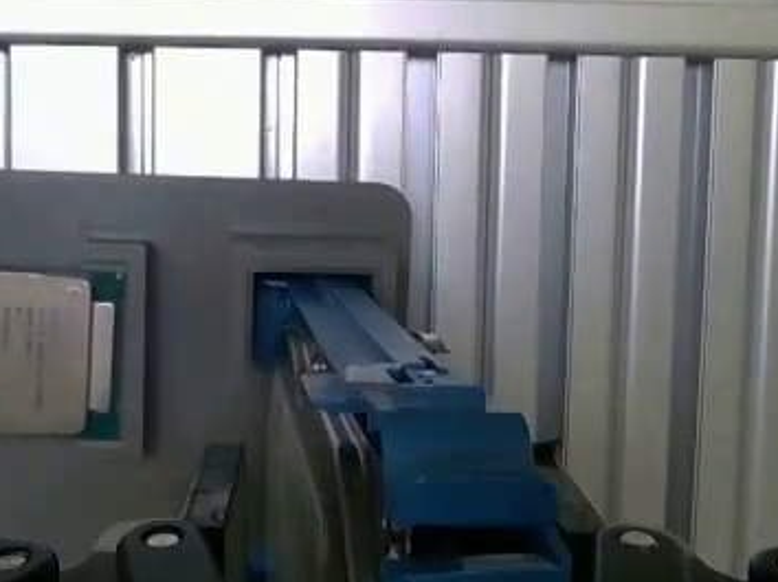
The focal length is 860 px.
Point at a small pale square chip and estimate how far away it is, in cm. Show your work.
Pixel: (14, 356)
Edge pixels: (13, 434), (18, 273)
Apparent size = sqrt((18 - 13)^2 + (434 - 273)^2) = 161 px
True size ≈ 4.2 cm
Distance = focal length * true size / apparent size = 860 * 4.2 / 161 = 22.4 cm
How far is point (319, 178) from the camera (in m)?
0.24
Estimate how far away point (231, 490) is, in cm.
12.3
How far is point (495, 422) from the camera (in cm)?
11.1
